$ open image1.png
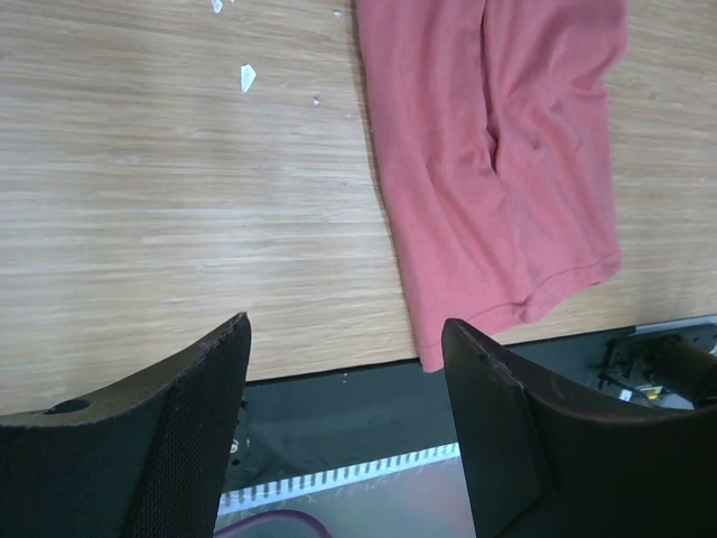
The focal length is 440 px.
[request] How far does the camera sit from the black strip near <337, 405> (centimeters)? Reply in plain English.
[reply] The black strip near <337, 405> is at a depth of 38.6 cm.
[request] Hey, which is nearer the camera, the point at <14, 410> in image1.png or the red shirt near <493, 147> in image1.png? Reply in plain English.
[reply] Of the point at <14, 410> in image1.png and the red shirt near <493, 147> in image1.png, the shallower in depth is the point at <14, 410> in image1.png.
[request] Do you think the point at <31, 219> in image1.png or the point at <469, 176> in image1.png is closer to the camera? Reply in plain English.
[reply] Comparing the point at <31, 219> in image1.png and the point at <469, 176> in image1.png, the smaller distance from the camera belongs to the point at <31, 219> in image1.png.
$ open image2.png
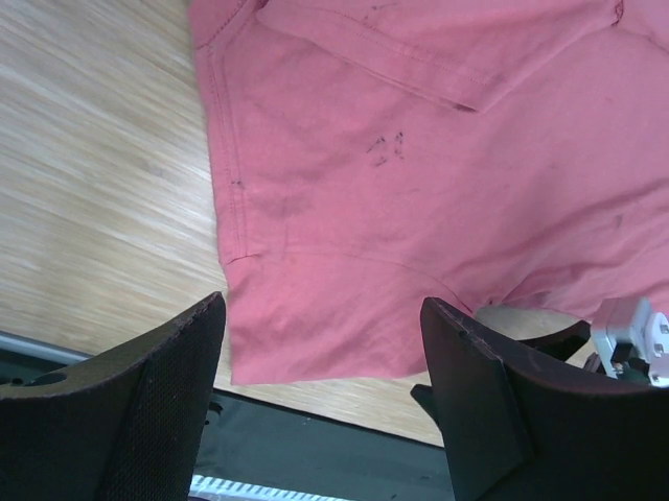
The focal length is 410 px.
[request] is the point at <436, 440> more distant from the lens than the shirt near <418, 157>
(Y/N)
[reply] Y
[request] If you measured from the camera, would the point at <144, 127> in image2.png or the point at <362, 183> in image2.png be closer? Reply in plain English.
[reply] Weighing the point at <144, 127> in image2.png against the point at <362, 183> in image2.png for camera distance, the nearer is the point at <144, 127> in image2.png.
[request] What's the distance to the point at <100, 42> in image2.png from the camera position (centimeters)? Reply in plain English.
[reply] The z-distance from the camera to the point at <100, 42> in image2.png is 20.8 cm.
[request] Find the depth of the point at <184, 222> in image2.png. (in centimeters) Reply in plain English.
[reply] The point at <184, 222> in image2.png has a depth from the camera of 26.8 cm.
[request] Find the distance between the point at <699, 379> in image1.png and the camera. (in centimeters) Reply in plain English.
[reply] The point at <699, 379> in image1.png appears at a camera distance of 48.4 cm.
